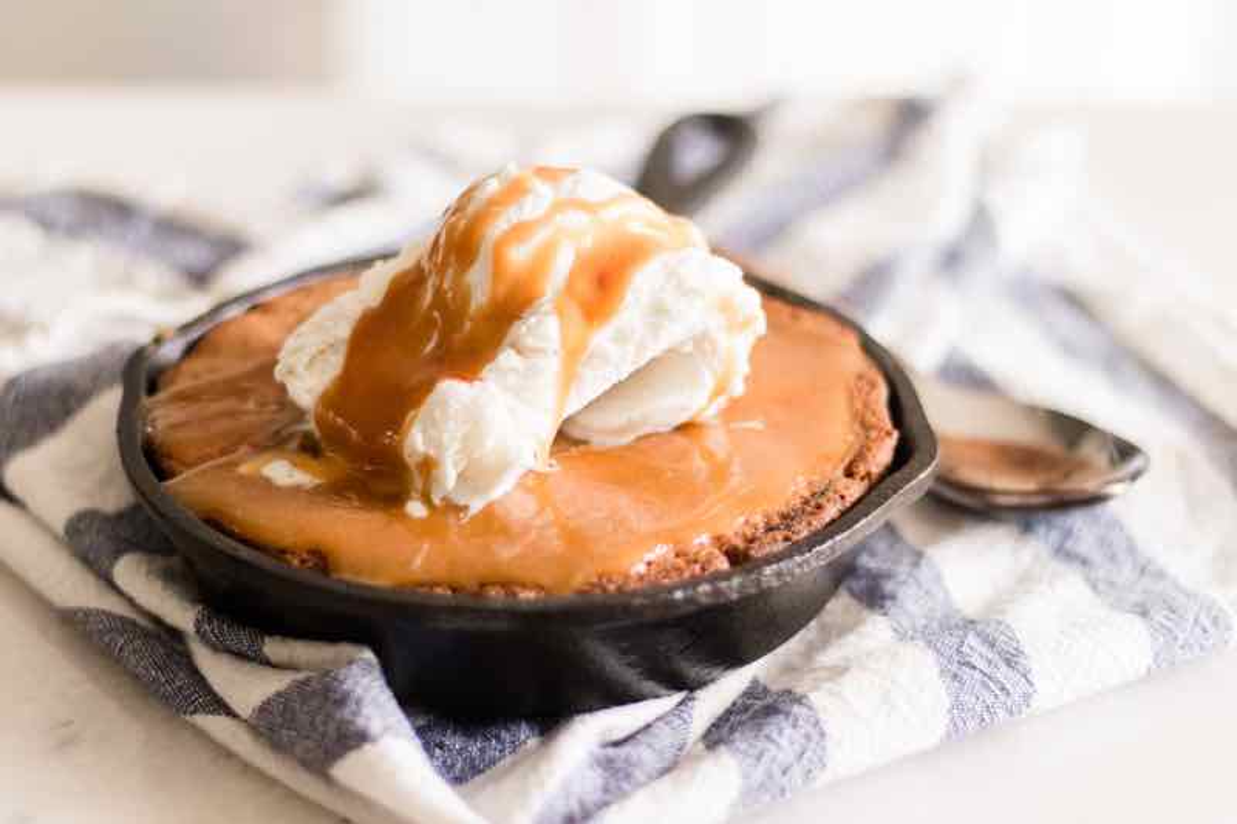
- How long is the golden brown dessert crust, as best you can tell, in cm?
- 14.8 centimetres
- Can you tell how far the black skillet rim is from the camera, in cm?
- 46.5 centimetres
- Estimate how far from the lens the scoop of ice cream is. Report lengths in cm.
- 50.4 centimetres
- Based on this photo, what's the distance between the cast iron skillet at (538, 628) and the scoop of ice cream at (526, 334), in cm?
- 6.7 centimetres
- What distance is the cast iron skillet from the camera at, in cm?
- 46.7 centimetres
